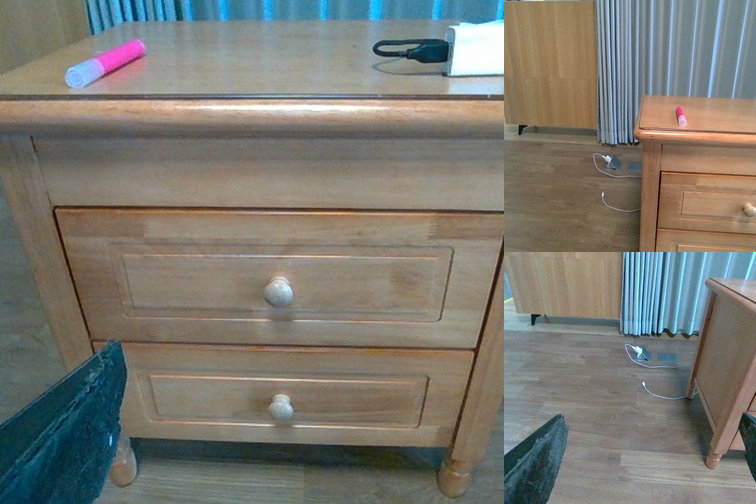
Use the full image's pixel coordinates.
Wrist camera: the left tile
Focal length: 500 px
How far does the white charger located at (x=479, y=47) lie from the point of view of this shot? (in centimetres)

Estimated at 37 centimeters.

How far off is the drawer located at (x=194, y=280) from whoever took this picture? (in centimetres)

Maybe 45 centimeters.

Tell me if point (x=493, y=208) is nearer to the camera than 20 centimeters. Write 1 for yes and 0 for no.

0

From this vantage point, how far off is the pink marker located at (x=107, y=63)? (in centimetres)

Close to 42 centimeters.

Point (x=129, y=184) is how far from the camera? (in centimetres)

Close to 41 centimeters.

